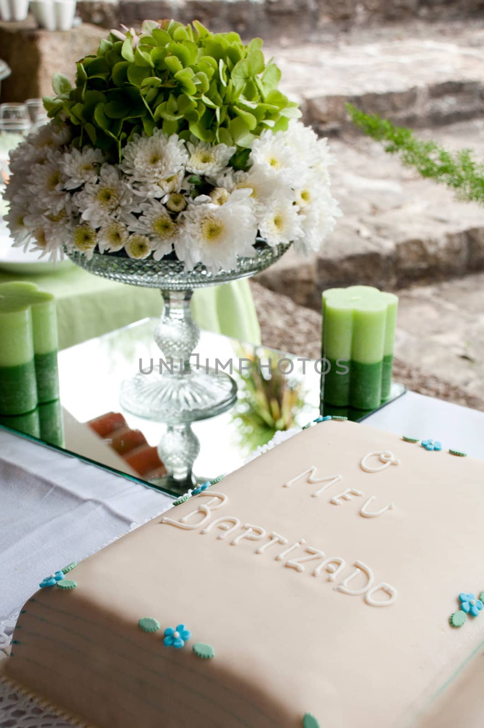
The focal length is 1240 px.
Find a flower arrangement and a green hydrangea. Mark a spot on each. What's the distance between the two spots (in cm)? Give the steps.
Flower arrangement: pixel (172, 154), depth ≈ 90.2 cm
Green hydrangea: pixel (173, 90), depth ≈ 91.0 cm
Difference across the image ≈ 4.9 cm
Depth difference = 91.0 − 90.2 = 0.8 cm
Distance = √(difference across the image² + depth difference²) = √(4.9² + 0.8²) = 5.0 cm
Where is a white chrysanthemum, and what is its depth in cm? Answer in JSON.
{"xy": [218, 233], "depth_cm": 91.8}
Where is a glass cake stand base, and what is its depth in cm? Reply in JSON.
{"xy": [178, 395], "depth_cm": 107.9}
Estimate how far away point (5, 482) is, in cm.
95.1
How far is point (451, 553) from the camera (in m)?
0.745
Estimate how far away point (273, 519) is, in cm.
77.3
